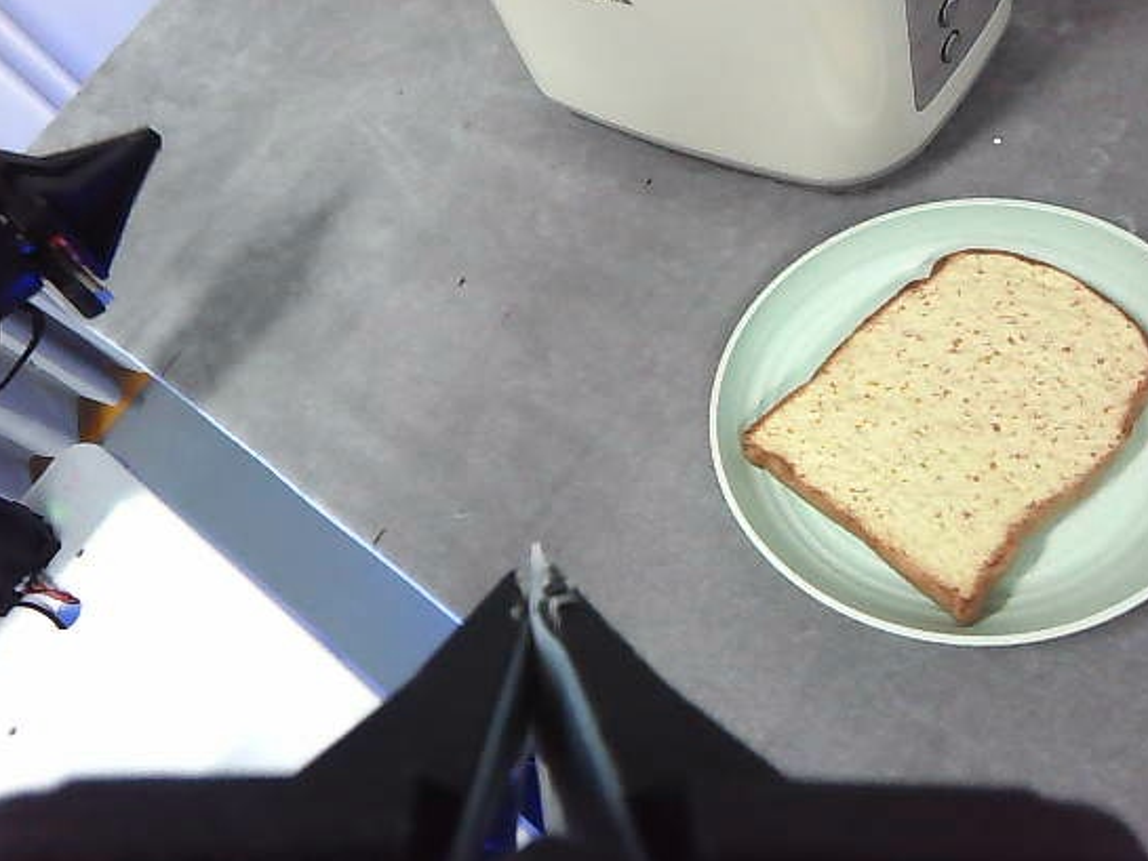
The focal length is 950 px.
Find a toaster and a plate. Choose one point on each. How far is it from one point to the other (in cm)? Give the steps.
Toaster: pixel (729, 17), depth ≈ 39.1 cm
Plate: pixel (782, 331), depth ≈ 44.2 cm
Gap across the image ≈ 12.9 cm
Depth gap = 44.2 - 39.1 = 5.1 cm
Straight-line distance = √(gap across the image² + depth gap²) = √(12.9² + 5.1²) = 13.9 cm
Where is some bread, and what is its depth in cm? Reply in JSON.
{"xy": [959, 422], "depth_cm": 38.3}
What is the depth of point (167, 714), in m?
0.494
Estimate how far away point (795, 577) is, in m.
0.381
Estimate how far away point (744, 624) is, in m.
0.404
